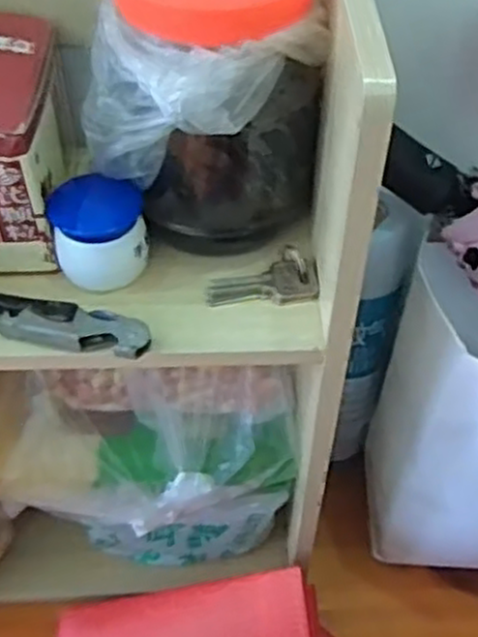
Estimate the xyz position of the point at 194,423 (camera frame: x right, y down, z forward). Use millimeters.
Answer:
(-27, 66, 487)

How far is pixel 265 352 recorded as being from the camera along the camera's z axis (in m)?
0.385

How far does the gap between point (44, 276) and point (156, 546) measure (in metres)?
0.263

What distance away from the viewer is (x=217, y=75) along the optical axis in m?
0.318

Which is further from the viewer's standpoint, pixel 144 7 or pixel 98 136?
pixel 98 136

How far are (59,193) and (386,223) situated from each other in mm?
201

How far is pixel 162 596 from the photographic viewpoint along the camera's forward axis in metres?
0.552

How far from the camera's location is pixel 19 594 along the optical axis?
0.602m

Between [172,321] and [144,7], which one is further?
[172,321]

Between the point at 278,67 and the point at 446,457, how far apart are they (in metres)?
0.278

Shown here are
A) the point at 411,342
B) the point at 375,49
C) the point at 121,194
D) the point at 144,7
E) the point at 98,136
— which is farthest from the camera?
the point at 411,342

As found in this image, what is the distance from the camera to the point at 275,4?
12.54 inches

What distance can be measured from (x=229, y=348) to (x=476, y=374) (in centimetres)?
13.8

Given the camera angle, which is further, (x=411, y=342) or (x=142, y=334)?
(x=411, y=342)

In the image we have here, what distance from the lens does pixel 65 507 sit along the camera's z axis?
0.522 metres

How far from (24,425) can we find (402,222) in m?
0.267

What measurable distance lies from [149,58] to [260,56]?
47 millimetres

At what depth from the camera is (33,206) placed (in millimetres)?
373

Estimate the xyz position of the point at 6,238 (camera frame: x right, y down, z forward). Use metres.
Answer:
(-0.117, -0.041, 0.389)

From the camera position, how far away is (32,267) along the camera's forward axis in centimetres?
40.3

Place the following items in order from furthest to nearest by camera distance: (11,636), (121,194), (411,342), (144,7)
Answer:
(11,636) > (411,342) > (121,194) > (144,7)

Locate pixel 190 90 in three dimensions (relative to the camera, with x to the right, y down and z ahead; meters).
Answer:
(-0.020, -0.095, 0.314)

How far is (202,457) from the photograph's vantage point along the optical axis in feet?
1.631
